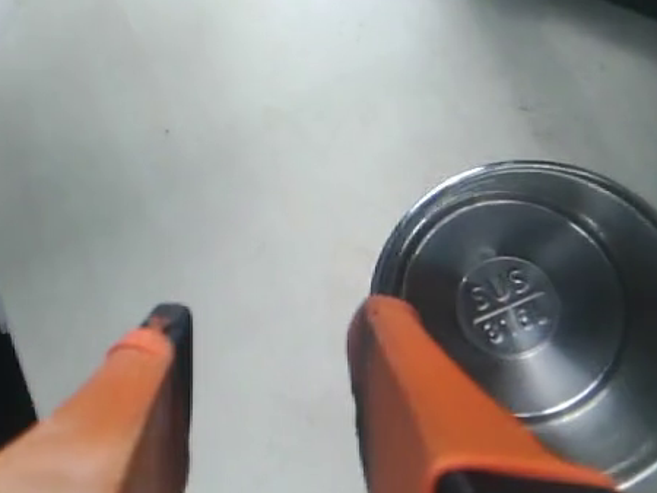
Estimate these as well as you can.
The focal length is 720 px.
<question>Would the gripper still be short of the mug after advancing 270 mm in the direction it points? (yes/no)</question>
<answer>No.</answer>
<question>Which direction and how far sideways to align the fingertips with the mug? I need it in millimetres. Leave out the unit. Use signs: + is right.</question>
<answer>+93</answer>
